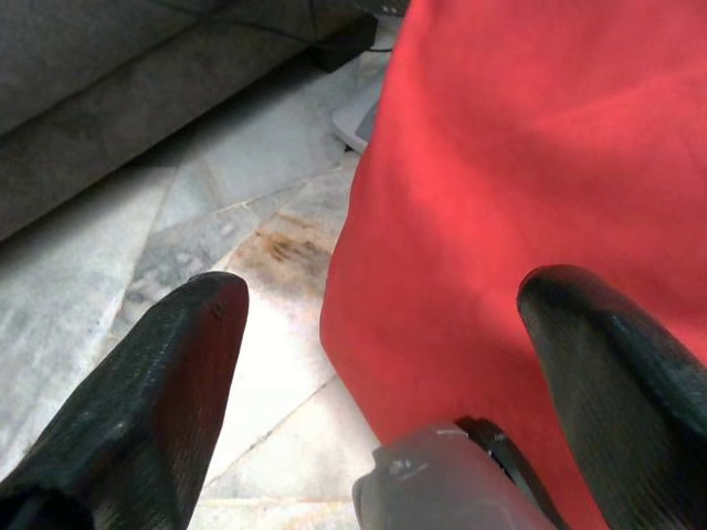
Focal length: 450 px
Query: What's the spatial distance between the spot at x=183, y=474 and the spot at x=377, y=279 (metres)?
Result: 0.265 meters
Query: How distant is the spot at x=492, y=218 from the spot at x=507, y=141 (metres)?
Result: 0.042 meters
Query: Work out how far the spot at x=417, y=99 is from the spot at x=315, y=478. (in metres)
Result: 0.390 meters
Query: Judging by depth only, is the spot at x=497, y=69 nearer to the viewer than the spot at x=417, y=99? Yes or no?
Result: yes
Query: Tell me the distance between the camera and the spot at x=492, y=218. (in metres)
Result: 0.251 meters
Query: Tell me the distance from the viewpoint to the spot at x=183, y=474. (in metres)
Result: 0.066 meters
Query: Compared with the spot at x=377, y=279, is the spot at x=315, y=478 closer to the camera? Yes or no?
Result: no
